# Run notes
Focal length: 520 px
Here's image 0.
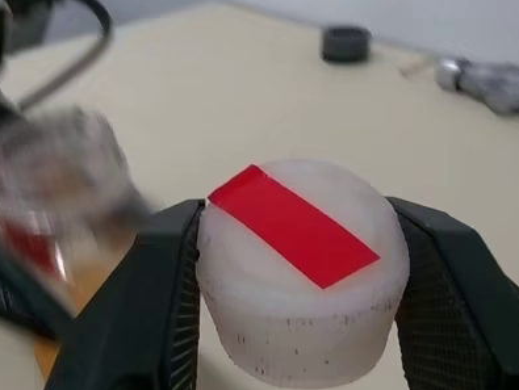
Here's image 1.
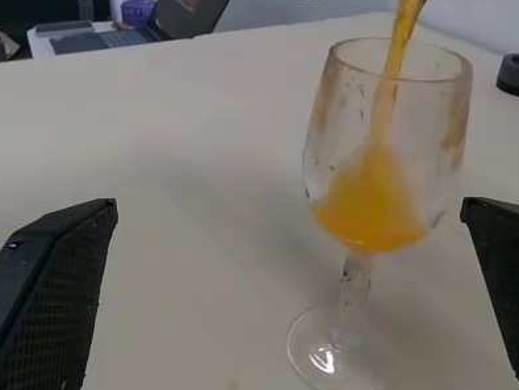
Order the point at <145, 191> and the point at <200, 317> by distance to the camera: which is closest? The point at <200, 317>.
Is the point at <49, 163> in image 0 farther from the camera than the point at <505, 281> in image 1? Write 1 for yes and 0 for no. 1
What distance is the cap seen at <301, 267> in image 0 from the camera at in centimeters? About 8.1 cm.
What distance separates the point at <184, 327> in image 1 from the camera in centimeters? About 31.5 cm.
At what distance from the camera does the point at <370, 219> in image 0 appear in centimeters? About 8.7 cm.
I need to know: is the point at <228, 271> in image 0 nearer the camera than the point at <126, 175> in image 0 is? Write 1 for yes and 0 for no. 1
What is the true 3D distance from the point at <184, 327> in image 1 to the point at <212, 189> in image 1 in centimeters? About 15.1 cm.
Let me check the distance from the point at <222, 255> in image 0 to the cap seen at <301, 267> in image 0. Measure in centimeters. About 1.3 cm.
